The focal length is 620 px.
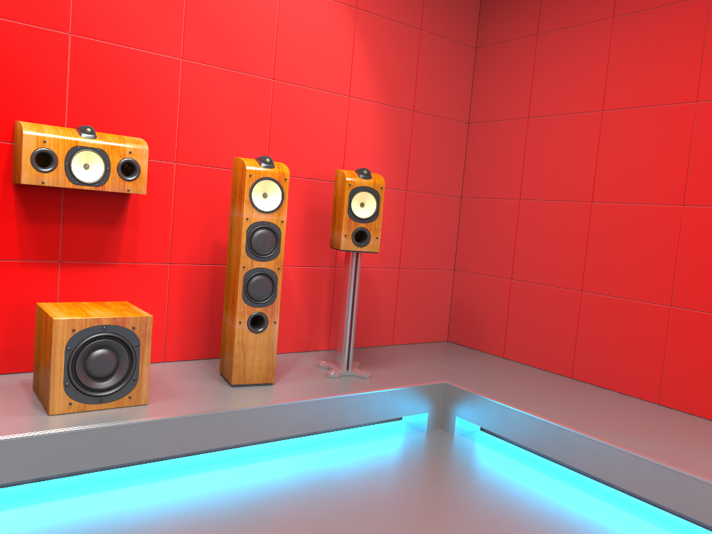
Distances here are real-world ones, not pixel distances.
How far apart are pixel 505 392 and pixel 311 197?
1494 mm

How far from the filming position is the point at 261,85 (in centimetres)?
325

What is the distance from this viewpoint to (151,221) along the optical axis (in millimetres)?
2990

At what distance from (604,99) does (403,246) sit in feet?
4.72

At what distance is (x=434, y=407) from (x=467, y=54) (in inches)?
92.6

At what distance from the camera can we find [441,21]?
393cm

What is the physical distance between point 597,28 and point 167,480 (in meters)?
3.14

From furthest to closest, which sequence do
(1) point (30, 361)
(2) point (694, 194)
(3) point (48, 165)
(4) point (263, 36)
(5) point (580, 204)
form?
(5) point (580, 204), (4) point (263, 36), (2) point (694, 194), (1) point (30, 361), (3) point (48, 165)

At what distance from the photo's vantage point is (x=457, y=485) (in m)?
2.54

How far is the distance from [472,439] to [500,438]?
6.4 inches

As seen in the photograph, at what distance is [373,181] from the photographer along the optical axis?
120 inches

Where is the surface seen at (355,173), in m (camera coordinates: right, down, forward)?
(0.00, -0.47, 3.08)

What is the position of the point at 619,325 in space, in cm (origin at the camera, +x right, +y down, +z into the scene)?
(140, 31, 328)

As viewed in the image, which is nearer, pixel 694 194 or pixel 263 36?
pixel 694 194

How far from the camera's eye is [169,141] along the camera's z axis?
3.00 meters

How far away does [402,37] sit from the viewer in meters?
3.76

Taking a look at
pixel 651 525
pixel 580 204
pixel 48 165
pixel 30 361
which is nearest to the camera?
pixel 651 525

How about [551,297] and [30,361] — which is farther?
[551,297]

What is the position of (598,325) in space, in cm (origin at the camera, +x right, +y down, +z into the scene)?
(133, 32, 338)

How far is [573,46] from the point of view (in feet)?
11.6

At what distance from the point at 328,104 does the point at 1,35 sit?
1624 millimetres

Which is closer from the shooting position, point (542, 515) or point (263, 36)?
point (542, 515)

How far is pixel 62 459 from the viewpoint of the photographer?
2119 mm
